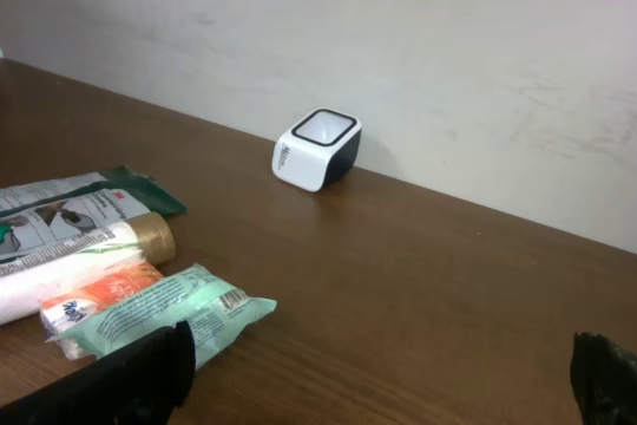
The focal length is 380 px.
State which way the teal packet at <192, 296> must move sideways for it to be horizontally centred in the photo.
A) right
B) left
A
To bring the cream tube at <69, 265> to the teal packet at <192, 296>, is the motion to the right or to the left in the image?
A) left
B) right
B
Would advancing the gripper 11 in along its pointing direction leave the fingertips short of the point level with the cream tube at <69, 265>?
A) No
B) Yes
A
